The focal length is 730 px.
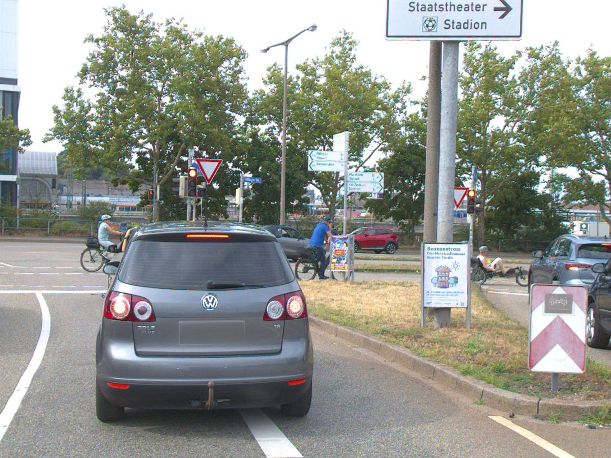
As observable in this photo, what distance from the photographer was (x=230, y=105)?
147 feet

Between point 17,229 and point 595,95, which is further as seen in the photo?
point 595,95

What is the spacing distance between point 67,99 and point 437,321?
36.9m

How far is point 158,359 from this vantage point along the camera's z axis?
17.1ft

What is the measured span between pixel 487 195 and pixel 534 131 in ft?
17.4

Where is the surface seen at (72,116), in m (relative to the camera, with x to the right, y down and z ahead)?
(-13.48, -6.24, 41.62)

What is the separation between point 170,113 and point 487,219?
1009 inches

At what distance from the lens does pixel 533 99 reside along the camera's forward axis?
51027mm

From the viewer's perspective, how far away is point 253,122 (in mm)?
46856

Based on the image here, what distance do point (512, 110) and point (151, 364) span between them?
2047 inches

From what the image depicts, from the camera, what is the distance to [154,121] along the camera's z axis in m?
43.2

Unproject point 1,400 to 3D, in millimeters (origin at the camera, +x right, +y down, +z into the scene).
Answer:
(-2643, 1421, 6199)

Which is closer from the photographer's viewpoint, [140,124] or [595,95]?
[140,124]

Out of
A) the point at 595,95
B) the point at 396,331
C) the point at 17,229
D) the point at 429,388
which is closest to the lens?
the point at 429,388

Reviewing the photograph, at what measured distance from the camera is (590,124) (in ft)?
185

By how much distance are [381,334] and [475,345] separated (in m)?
1.52

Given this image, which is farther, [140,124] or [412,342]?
[140,124]

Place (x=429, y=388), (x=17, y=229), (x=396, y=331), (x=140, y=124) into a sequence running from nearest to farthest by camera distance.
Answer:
1. (x=429, y=388)
2. (x=396, y=331)
3. (x=17, y=229)
4. (x=140, y=124)

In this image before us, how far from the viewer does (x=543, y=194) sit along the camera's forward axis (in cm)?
5446

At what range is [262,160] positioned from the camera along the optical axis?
46.7m

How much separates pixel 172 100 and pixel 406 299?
32.9 m

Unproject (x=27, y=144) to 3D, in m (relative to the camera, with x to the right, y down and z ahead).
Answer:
(-16.43, -4.78, 42.34)

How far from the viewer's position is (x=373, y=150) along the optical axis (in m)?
48.6
